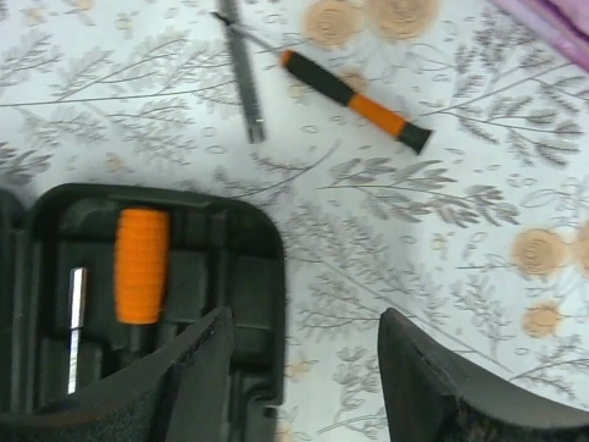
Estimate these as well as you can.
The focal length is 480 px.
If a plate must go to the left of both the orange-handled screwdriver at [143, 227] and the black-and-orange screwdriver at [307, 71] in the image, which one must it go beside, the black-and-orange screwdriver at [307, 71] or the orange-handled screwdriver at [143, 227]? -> the orange-handled screwdriver
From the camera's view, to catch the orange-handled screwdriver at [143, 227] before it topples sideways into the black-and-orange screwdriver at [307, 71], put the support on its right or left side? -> right
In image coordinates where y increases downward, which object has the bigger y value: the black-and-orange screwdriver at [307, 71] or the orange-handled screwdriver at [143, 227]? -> the orange-handled screwdriver
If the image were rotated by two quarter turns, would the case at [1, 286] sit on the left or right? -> right
